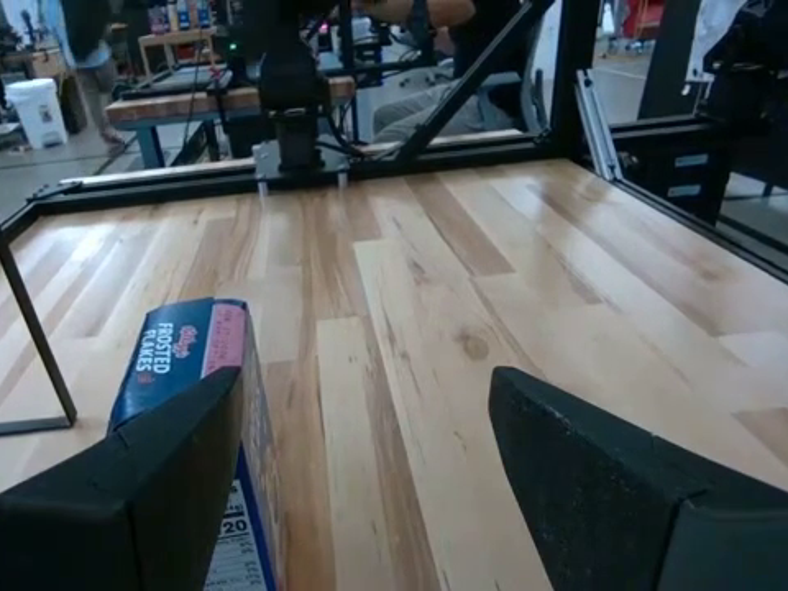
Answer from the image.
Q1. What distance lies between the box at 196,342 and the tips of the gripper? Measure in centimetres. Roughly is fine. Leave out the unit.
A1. 9

